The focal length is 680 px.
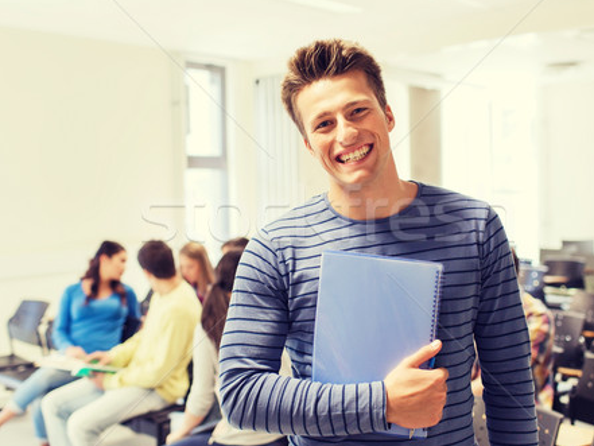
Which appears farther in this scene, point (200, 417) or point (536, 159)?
point (536, 159)

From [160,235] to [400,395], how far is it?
6384 millimetres

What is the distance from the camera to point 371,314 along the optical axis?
0.98m

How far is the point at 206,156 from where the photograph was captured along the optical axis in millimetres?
7708

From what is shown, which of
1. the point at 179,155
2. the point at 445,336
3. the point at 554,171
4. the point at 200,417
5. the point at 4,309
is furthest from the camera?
the point at 554,171

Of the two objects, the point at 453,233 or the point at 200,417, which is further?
the point at 200,417

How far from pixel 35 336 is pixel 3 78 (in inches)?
92.4

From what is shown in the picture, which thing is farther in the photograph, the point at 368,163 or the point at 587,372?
the point at 587,372

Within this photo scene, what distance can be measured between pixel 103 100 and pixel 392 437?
6.14m

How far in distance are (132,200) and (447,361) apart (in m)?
6.14

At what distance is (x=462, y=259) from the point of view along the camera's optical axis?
3.43ft

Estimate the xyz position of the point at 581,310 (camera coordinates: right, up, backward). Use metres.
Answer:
(2.11, -0.65, -4.99)

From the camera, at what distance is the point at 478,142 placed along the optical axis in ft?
35.4

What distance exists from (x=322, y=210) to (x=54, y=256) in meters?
5.57

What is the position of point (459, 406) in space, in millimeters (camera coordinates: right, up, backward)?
(256, -287, -1064)

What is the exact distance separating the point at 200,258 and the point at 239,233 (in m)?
4.03

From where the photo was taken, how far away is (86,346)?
417 centimetres

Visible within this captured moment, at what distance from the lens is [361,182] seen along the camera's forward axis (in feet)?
3.43

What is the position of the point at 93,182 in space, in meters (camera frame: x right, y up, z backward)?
(-1.93, 0.38, -6.57)

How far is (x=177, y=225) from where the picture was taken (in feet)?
23.8

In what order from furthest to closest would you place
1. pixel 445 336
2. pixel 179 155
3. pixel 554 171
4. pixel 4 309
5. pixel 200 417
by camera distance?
pixel 554 171, pixel 179 155, pixel 4 309, pixel 200 417, pixel 445 336

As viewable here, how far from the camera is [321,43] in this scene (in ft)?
3.53

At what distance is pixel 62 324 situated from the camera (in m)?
4.22
